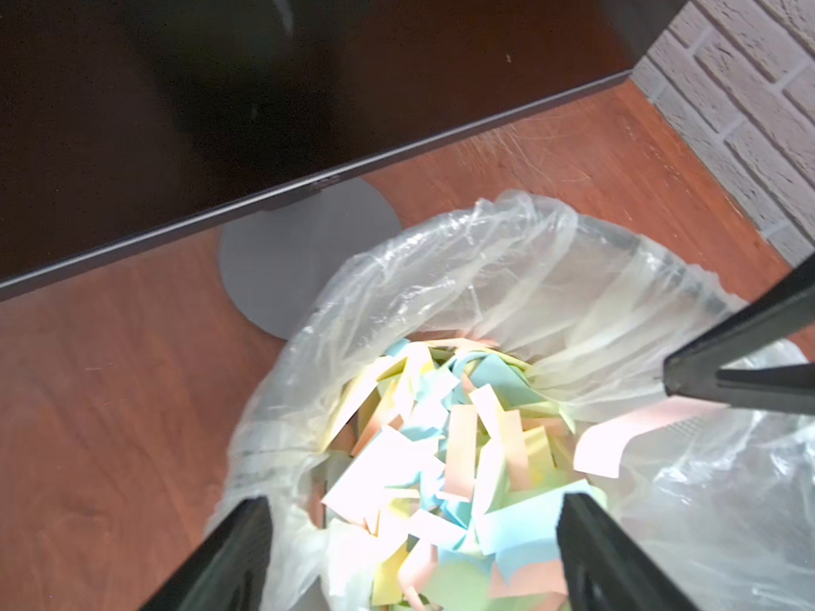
Q1. Robot, how far are your fingertips from the pink note at (462, 428)? A rough figure will do.
A1. 18 cm.

